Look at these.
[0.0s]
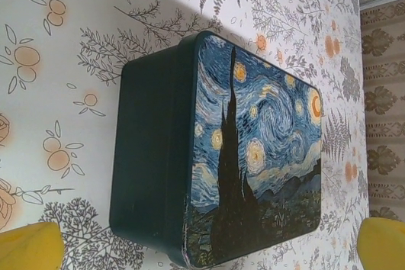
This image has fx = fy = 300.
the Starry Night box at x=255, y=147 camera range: 194 mm
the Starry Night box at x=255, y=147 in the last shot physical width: 126 mm
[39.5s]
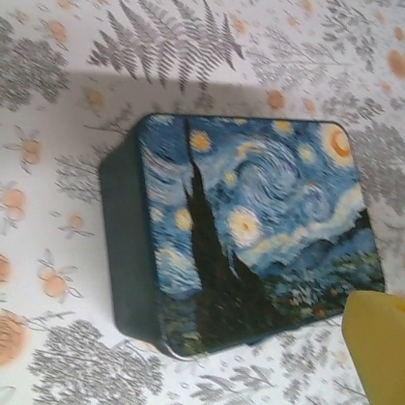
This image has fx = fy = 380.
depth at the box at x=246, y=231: 214 mm
